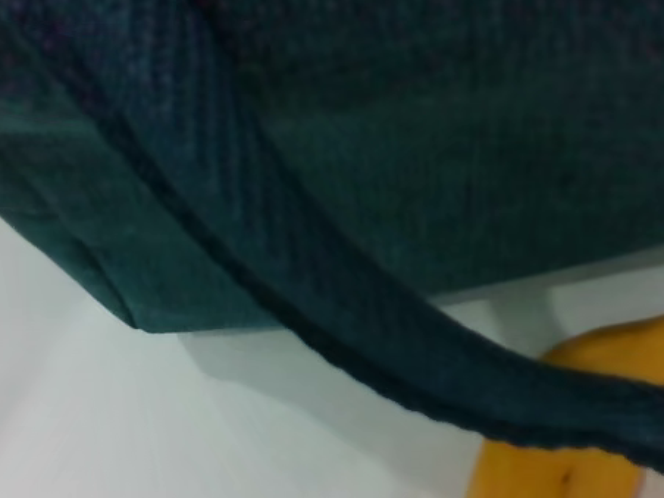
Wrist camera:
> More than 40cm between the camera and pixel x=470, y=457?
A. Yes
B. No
B
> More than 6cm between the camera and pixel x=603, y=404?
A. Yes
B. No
A
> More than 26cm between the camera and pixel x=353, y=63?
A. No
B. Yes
A
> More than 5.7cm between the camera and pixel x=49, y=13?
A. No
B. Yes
B
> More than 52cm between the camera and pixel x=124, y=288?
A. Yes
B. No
B
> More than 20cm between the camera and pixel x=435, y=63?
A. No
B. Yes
A
